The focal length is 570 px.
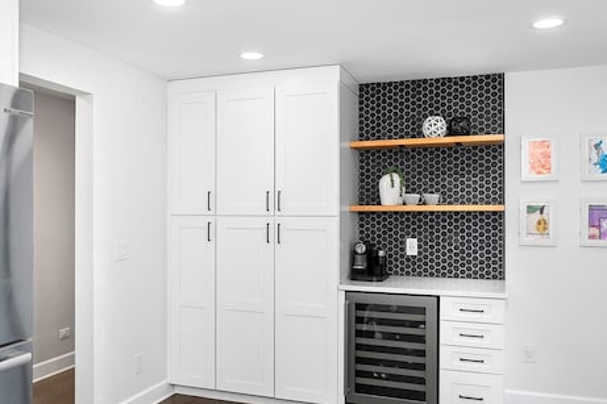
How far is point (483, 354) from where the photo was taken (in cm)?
361

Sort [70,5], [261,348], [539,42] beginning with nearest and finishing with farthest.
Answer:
[70,5] → [539,42] → [261,348]

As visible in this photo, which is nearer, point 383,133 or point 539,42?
point 539,42

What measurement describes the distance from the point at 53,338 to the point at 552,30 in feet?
14.2

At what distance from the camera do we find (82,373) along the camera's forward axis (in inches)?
137

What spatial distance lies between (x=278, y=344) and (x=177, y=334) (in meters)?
0.79

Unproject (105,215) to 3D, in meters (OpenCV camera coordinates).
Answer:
(-1.25, 0.08, 3.57)

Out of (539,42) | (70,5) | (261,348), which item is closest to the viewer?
(70,5)

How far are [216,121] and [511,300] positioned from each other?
246cm

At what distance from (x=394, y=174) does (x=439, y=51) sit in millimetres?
948

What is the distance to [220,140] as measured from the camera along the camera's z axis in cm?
412

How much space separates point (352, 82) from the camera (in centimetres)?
424

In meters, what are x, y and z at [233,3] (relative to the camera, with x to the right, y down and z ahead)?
(-0.33, -0.93, 2.70)

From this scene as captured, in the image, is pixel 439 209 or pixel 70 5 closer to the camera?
pixel 70 5

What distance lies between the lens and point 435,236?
4.31 m

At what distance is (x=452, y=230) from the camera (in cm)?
428

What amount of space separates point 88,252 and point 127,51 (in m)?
1.26

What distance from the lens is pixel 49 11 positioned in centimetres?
277

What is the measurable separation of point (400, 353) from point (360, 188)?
4.34ft

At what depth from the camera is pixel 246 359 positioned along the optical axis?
4.05 metres

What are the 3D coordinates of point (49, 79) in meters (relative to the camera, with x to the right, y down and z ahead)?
(-1.40, -0.68, 3.11)

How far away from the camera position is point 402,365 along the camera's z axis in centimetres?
377
